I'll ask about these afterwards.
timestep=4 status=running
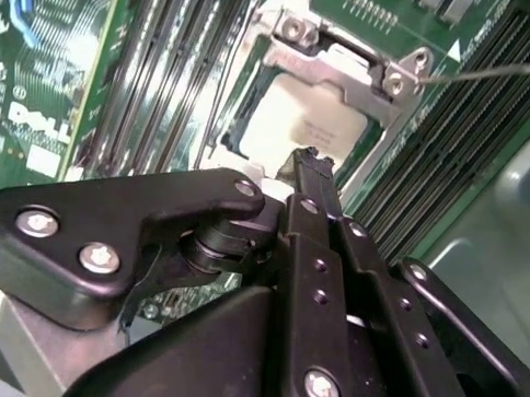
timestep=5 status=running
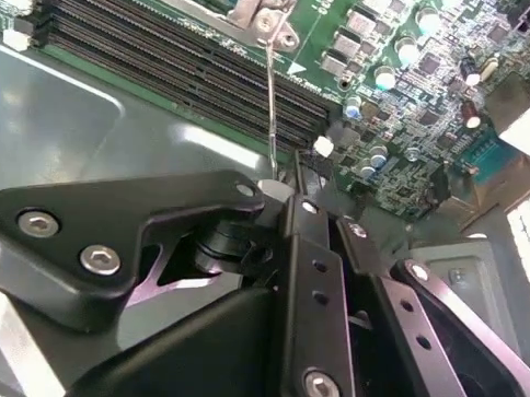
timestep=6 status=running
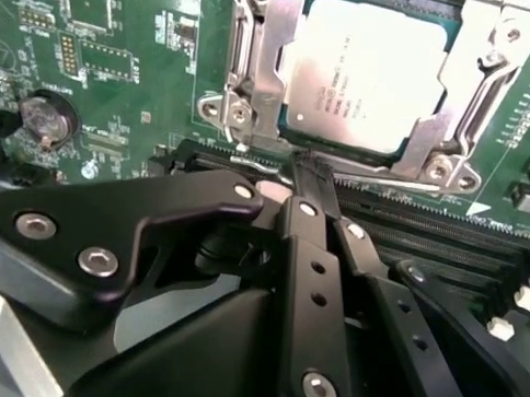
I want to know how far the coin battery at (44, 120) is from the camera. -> Along the camera's viewing axis, the coin battery at (44, 120) is 17.3 centimetres out.
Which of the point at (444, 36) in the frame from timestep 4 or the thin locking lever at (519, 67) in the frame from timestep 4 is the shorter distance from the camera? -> Comparing the point at (444, 36) in the frame from timestep 4 with the thin locking lever at (519, 67) in the frame from timestep 4, the nearer to the camera is the thin locking lever at (519, 67) in the frame from timestep 4.
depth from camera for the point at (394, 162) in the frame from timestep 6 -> Relative to the camera, the point at (394, 162) in the frame from timestep 6 sits at a depth of 14.5 centimetres.
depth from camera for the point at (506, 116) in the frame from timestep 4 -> The point at (506, 116) in the frame from timestep 4 sits 17.8 centimetres from the camera.
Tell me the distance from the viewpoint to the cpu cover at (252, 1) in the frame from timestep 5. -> The distance from the camera to the cpu cover at (252, 1) in the frame from timestep 5 is 17.3 centimetres.
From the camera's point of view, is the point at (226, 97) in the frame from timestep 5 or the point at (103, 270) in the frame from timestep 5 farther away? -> As for the point at (103, 270) in the frame from timestep 5 and the point at (226, 97) in the frame from timestep 5, the farther away is the point at (226, 97) in the frame from timestep 5.
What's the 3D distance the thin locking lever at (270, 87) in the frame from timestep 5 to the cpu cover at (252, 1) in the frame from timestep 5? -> The thin locking lever at (270, 87) in the frame from timestep 5 and the cpu cover at (252, 1) in the frame from timestep 5 sit about 4.0 centimetres from each other.
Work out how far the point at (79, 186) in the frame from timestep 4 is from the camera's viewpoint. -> The point at (79, 186) in the frame from timestep 4 lies at roughly 8.4 centimetres from the camera.
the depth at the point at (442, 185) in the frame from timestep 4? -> In camera coordinates, the point at (442, 185) in the frame from timestep 4 has a depth of 19.5 centimetres.
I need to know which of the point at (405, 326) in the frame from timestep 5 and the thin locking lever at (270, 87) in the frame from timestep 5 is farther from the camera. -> Between the point at (405, 326) in the frame from timestep 5 and the thin locking lever at (270, 87) in the frame from timestep 5, the more distant from the lens is the thin locking lever at (270, 87) in the frame from timestep 5.
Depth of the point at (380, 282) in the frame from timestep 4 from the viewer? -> Measured from the camera, the point at (380, 282) in the frame from timestep 4 is 9.8 centimetres away.
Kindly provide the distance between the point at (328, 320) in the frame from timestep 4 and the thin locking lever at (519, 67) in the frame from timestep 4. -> The distance separating the point at (328, 320) in the frame from timestep 4 and the thin locking lever at (519, 67) in the frame from timestep 4 is roughly 10.0 centimetres.
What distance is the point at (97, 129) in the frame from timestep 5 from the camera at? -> Measured from the camera, the point at (97, 129) in the frame from timestep 5 is 20.1 centimetres away.
